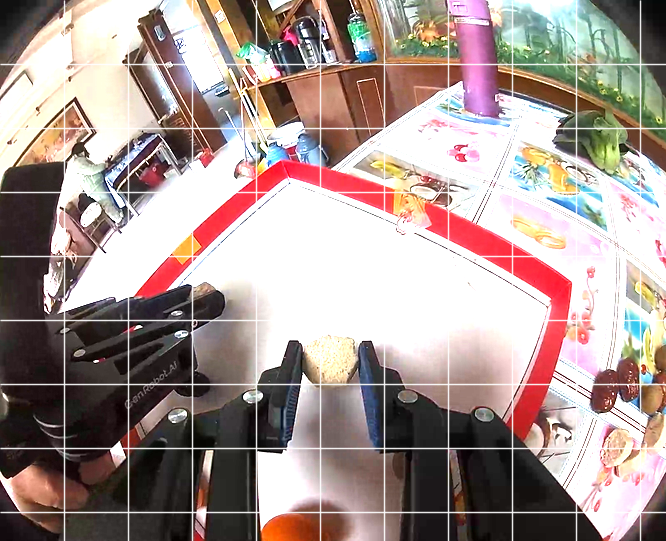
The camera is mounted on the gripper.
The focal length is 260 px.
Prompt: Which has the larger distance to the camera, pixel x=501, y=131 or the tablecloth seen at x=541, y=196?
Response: Pixel x=501, y=131 is further away.

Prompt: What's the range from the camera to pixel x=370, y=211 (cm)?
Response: I'd estimate 19.5 centimeters.

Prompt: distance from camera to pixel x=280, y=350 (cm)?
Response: Close to 15.0 centimeters.

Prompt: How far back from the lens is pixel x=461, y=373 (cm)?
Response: Estimated at 11.8 centimeters.

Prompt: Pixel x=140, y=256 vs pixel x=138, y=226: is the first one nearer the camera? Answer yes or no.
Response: yes

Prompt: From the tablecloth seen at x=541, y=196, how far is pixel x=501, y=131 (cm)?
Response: Best guess: 15.5 centimeters.

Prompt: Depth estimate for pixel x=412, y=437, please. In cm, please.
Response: 6.1 centimeters or so.

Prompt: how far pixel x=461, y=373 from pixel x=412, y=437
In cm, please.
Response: About 7.4 centimeters apart.

